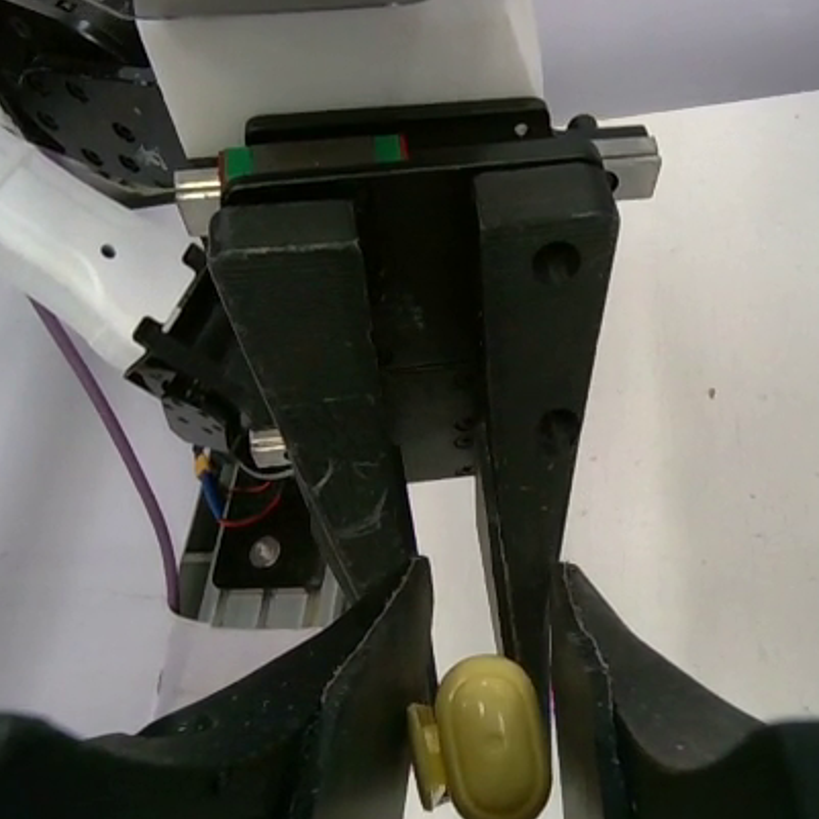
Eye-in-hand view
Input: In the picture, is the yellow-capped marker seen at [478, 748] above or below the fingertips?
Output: Below.
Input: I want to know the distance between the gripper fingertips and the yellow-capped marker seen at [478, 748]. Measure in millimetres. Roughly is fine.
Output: Around 43 mm.
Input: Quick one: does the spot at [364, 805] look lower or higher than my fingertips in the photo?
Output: Lower.
